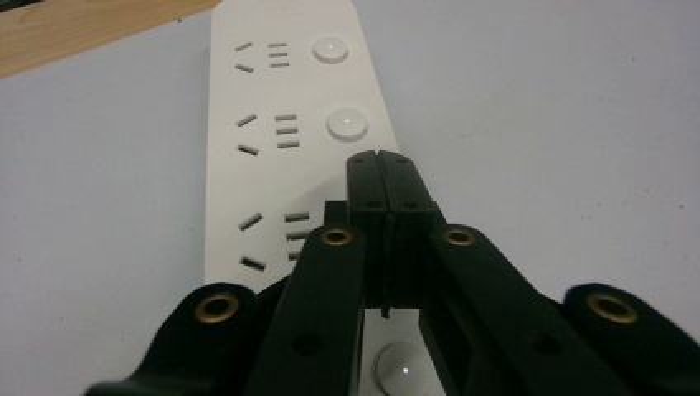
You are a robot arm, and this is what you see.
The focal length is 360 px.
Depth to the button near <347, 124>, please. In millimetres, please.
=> 131mm
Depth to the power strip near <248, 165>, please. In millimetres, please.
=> 121mm
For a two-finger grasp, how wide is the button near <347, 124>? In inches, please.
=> 0.6in
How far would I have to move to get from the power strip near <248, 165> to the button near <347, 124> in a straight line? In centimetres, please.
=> 3.8cm
